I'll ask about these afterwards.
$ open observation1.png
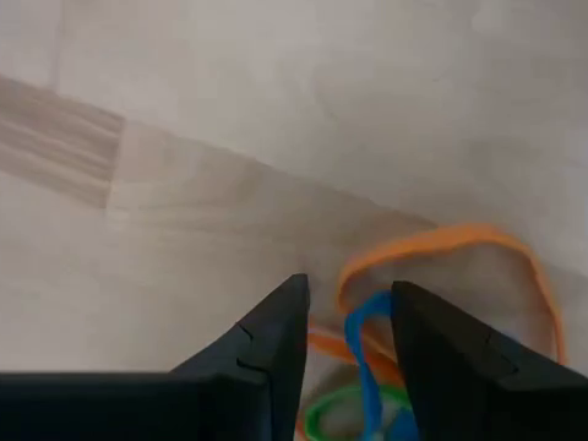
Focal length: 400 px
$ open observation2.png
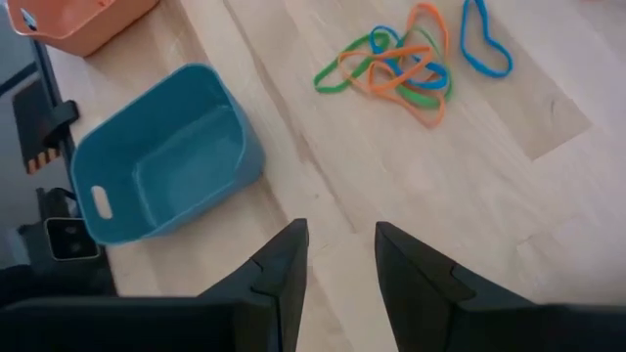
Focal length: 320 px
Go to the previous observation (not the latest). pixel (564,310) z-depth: 10.4 cm
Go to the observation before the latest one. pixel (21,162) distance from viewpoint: 11.4 cm
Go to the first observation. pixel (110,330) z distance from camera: 12.4 cm
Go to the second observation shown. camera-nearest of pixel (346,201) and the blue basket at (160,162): pixel (346,201)
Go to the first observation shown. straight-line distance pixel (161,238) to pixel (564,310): 11.4 cm
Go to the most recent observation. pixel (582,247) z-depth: 21.4 cm
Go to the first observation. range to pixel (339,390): 11.4 cm
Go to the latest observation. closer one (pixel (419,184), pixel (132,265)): pixel (419,184)
